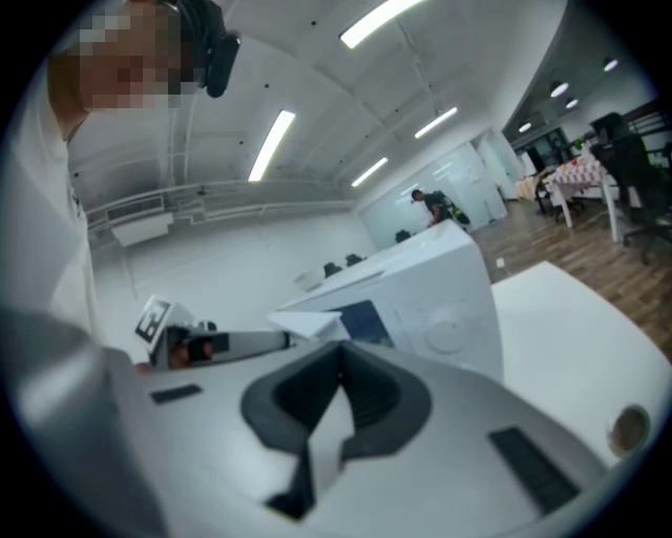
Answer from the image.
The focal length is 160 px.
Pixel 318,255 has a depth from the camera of 4.15 metres.
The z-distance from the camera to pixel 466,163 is 3.15 metres.
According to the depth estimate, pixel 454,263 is 0.12 metres from the camera.
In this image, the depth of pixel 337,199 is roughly 5.04 metres.
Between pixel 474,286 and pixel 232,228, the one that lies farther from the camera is pixel 232,228.
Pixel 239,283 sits 2.73 metres from the camera.
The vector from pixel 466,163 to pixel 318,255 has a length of 4.83 metres.
